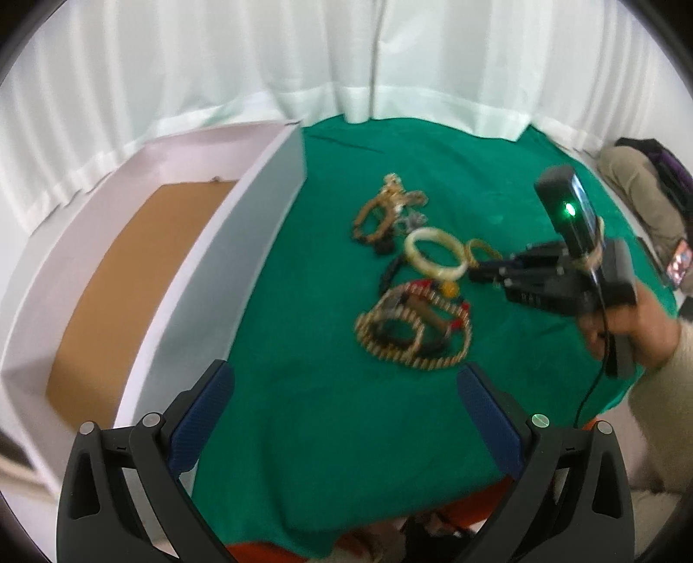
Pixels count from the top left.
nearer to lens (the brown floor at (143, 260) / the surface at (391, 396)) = the surface at (391, 396)
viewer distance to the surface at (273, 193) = 29 centimeters
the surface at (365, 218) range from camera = 34 centimeters
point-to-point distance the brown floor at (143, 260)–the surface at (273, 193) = 21 centimeters
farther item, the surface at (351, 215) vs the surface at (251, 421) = the surface at (351, 215)
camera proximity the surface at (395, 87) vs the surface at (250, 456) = the surface at (250, 456)
